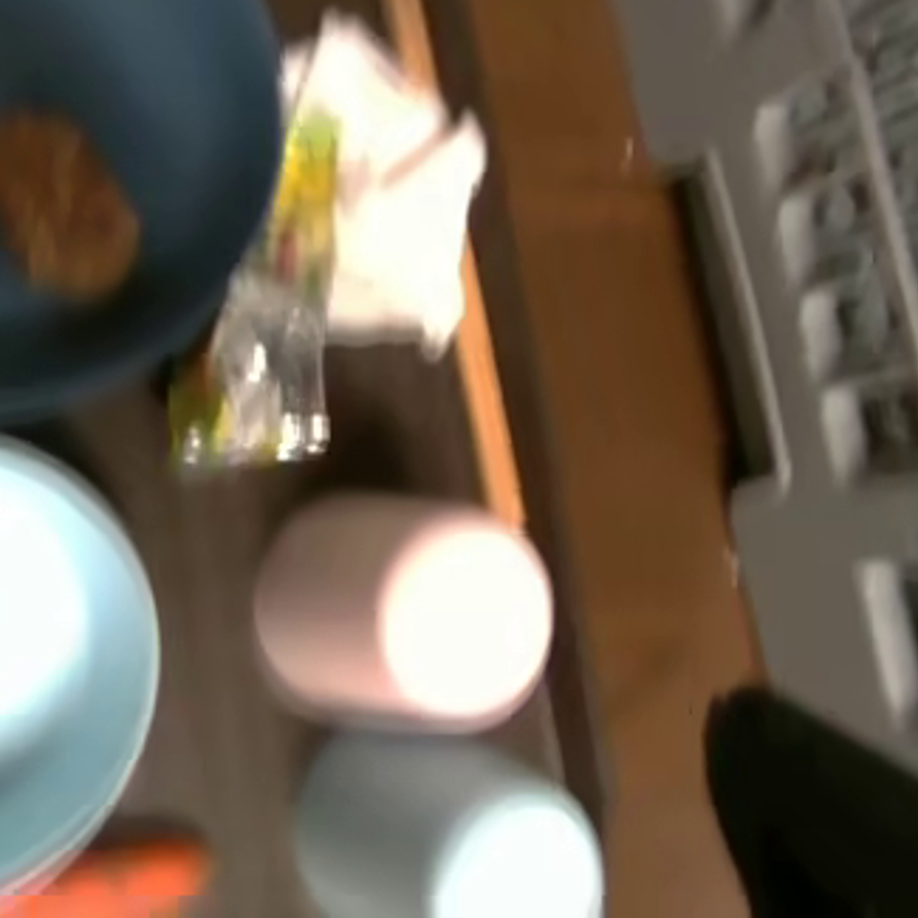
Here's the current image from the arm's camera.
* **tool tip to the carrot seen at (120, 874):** 21.4 cm
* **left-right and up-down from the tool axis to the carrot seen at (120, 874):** 6.4 cm to the left, then 17.1 cm down
